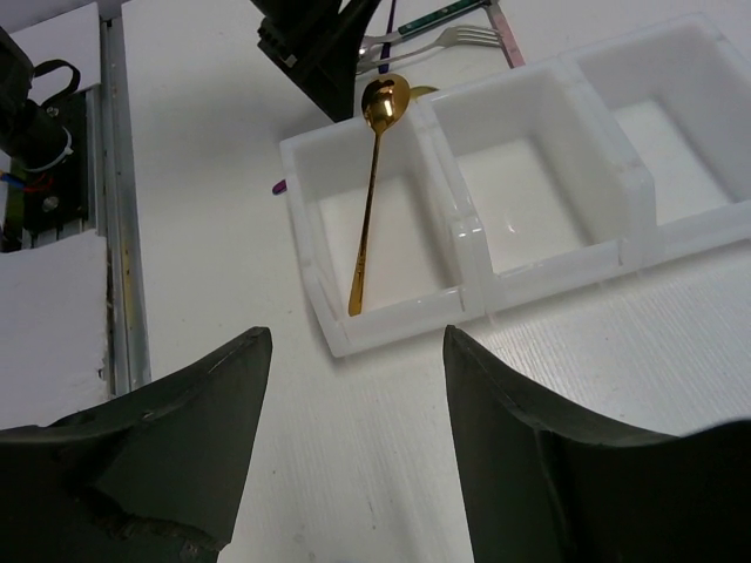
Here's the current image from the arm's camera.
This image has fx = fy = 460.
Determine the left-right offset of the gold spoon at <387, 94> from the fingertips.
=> 1.4 centimeters right to line up with the gold spoon at <387, 94>.
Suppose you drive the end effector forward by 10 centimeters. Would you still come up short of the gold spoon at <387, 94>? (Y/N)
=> Y
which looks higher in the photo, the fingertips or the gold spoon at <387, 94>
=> In the photo, the gold spoon at <387, 94> appears higher than the fingertips.
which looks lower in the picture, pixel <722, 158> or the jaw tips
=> The jaw tips are lower in the picture.
